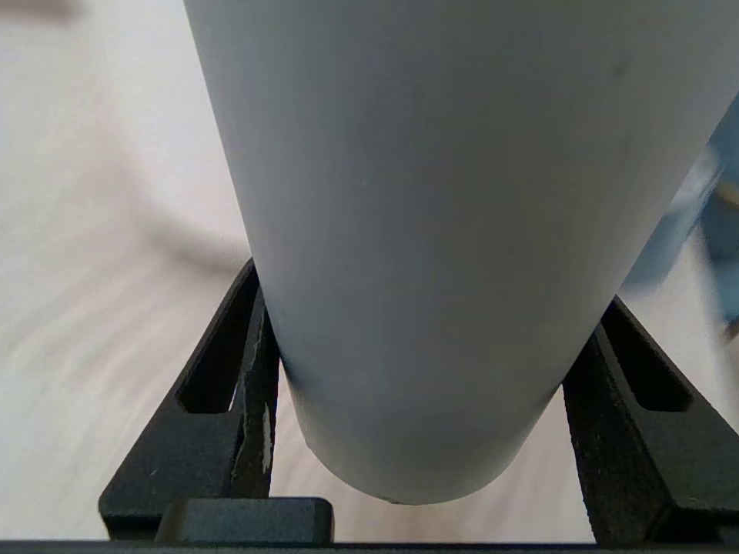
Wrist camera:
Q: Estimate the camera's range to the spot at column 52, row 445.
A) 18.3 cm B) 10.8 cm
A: A
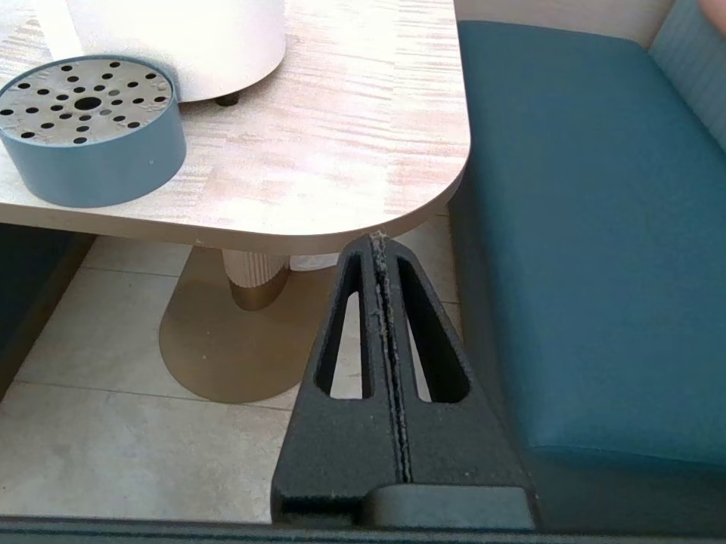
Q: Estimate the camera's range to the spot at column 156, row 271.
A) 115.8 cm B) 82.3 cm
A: A
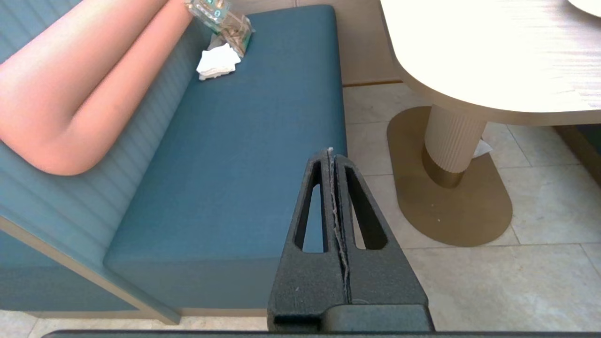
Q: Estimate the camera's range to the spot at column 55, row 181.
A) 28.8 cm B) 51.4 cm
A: B
